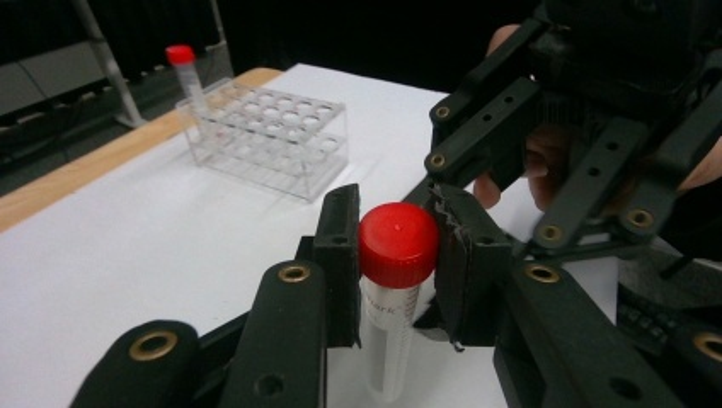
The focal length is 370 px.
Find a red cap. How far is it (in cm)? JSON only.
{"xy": [397, 226], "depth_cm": 9.2}
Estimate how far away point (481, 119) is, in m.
0.142
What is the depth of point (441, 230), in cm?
9.0
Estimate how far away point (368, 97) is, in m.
0.540
